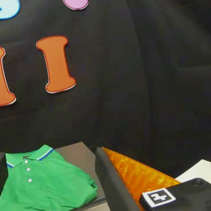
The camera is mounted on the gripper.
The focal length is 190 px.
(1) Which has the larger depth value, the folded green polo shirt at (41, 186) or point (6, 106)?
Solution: point (6, 106)
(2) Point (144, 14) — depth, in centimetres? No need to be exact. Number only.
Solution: 111
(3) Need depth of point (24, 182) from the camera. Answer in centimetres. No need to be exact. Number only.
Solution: 43
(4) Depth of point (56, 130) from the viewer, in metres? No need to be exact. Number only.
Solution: 1.06
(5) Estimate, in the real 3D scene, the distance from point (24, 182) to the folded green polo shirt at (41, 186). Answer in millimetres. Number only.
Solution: 54
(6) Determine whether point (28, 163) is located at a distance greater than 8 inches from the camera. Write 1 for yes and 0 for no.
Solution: 1
